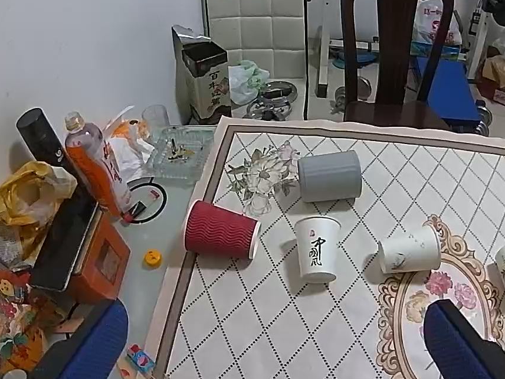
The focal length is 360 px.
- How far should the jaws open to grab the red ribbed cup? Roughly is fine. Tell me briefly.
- Probably around 0.07 meters.
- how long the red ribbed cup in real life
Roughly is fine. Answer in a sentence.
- I'd put the red ribbed cup at 0.11 meters.
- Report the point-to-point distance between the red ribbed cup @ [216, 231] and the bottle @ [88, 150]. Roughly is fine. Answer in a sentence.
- The distance is about 0.25 meters.
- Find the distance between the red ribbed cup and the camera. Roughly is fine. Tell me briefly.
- 0.55 meters, roughly.
